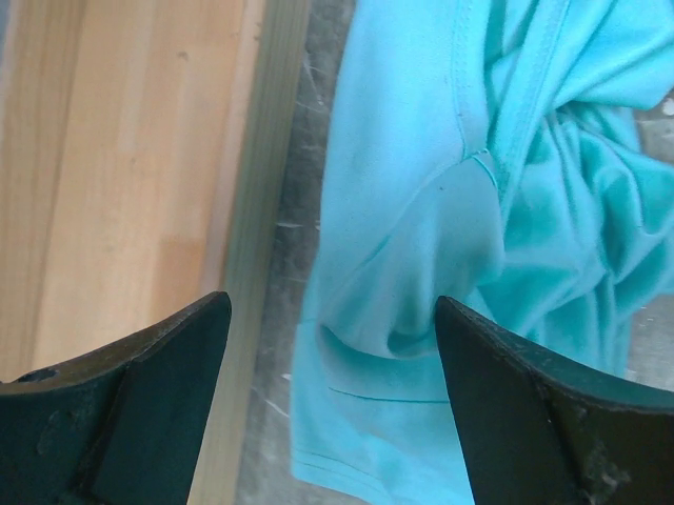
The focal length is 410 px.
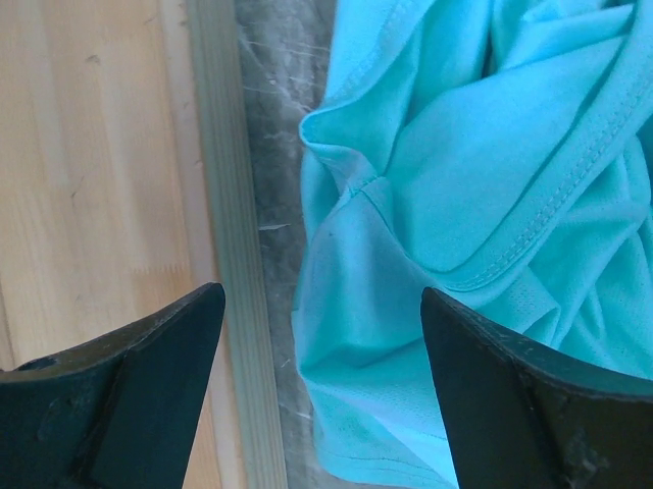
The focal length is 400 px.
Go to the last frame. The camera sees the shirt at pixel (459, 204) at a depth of 16.0 centimeters.
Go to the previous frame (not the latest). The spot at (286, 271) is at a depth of 27.9 centimeters.
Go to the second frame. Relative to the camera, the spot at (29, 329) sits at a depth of 30.2 centimeters.
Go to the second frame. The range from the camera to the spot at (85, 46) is 25.6 centimeters.
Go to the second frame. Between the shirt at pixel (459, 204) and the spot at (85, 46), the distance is 25.7 centimeters.
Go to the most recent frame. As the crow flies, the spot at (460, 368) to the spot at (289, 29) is 20.3 centimeters.
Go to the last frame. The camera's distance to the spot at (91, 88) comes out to 25.9 centimeters.
